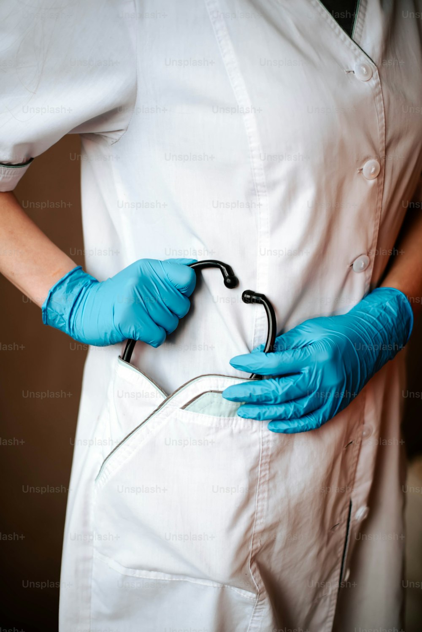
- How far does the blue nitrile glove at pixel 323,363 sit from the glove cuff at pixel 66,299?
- About 27.1 centimetres.
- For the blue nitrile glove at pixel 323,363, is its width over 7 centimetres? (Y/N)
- Y.
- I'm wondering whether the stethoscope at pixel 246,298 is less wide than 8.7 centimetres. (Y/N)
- N.
